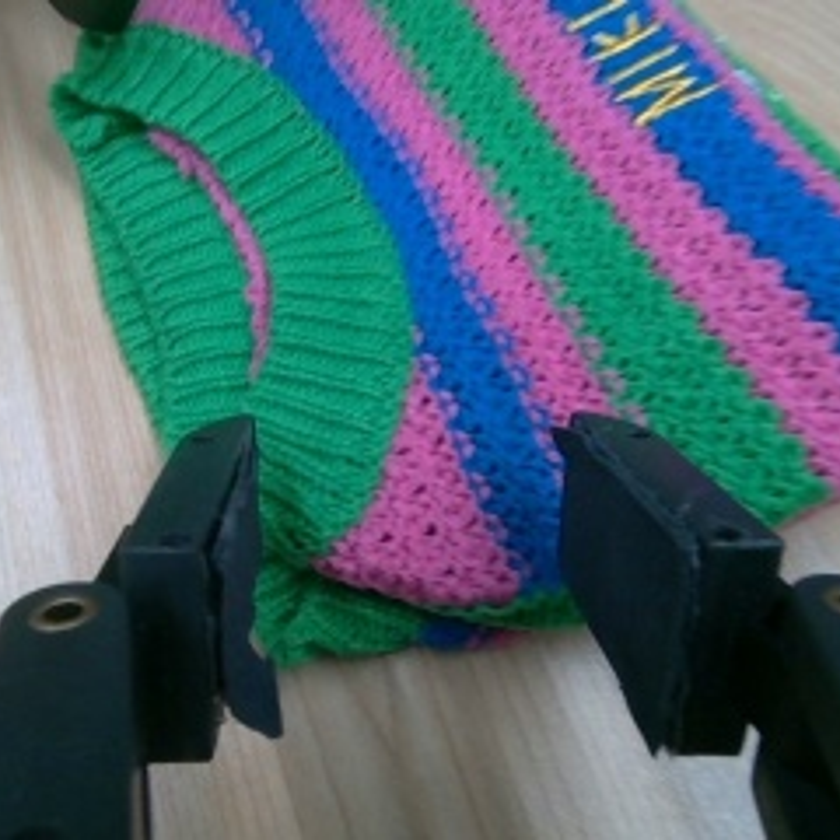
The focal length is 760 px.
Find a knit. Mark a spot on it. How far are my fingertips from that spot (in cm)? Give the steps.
Where the fingertips would meet: at (408, 463), depth ≈ 11.2 cm
Knit: at (470, 218), depth ≈ 13.6 cm
Ahead = object depth − fingertip depth = 13.6 − 11.2 = 2.4 cm
Right of the fingertips ≈ 1.3 cm
Down from the fingertips ≈ -4.2 cm
Straight-line distance = √(ahead² + right² + down²) = √(2.4² + 1.3² + (-4.2)²) = 5.0 cm
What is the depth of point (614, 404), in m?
0.109
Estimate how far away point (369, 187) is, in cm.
14.2
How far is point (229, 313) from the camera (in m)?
0.135
